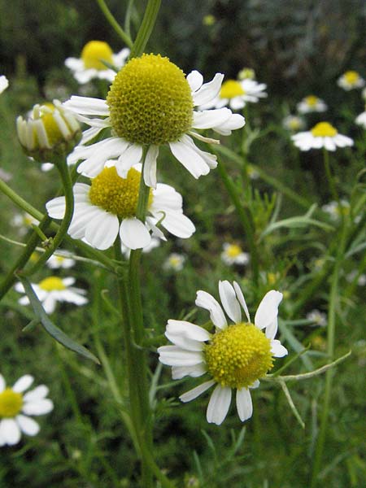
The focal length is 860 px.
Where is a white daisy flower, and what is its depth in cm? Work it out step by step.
Pixel: (151, 118)
Opposite edges: (75, 150), (239, 115)
Size in the image = √((239 - 75)² + (150 - 115)²) = 168 px
Real size ≈ 1.8 cm
Depth = focal length · real size / size in the image = 860 · 1.8 / 168 = 9.2 cm
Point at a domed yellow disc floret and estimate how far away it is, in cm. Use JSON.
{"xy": [150, 101], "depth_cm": 9.2}
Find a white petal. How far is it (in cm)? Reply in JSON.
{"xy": [229, 301], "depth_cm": 9.5}
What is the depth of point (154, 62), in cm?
9.3
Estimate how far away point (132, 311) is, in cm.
9.6
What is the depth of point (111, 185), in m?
0.097
